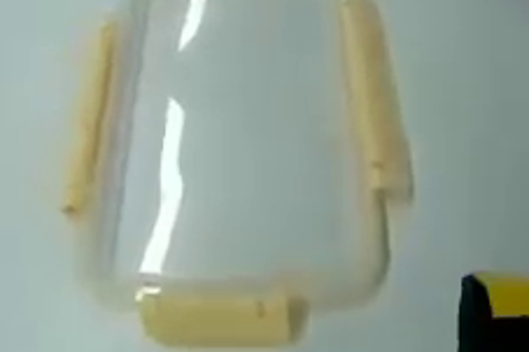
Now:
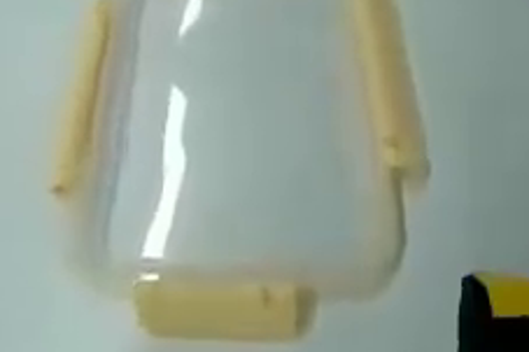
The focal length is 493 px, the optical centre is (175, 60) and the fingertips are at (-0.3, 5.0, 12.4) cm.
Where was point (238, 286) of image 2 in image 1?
[234, 299]
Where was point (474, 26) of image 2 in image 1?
[458, 51]
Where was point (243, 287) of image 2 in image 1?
[239, 300]
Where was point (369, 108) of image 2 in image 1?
[357, 132]
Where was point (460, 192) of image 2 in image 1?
[445, 209]
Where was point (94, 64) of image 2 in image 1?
[99, 90]
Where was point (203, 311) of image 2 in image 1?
[203, 321]
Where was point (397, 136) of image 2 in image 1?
[383, 159]
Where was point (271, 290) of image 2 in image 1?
[265, 302]
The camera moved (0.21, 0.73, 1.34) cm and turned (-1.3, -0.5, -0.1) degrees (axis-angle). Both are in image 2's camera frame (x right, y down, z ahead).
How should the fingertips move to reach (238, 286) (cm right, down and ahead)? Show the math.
Match in image 1: (234, 299)
Lens distortion: too large to triangulate
Depth by eye ≈ 17.1 cm
Right of the camera ≈ 2.4 cm
Down from the camera ≈ 8.5 cm
From the fingertips = (right, down, depth) - fingertips = (2.4, 8.5, 17.1) - (-0.3, 5.0, 12.4) = (2.7, 3.5, 4.7) cm
Would closing now pinch that exact spot? no
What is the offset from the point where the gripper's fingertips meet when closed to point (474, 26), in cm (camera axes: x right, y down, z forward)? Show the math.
Match in image 1: (458, 51)
Lens distortion: too large to triangulate
Depth by eye ≈ 21.6 cm
Right of the camera ≈ 15.1 cm
Down from the camera ≈ -1.7 cm
From the fingertips = (right, down, depth) - fingertips = (15.1, -1.7, 21.6) - (-0.3, 5.0, 12.4) = (15.4, -6.7, 9.2) cm
Would closing now pinch that exact spot? no
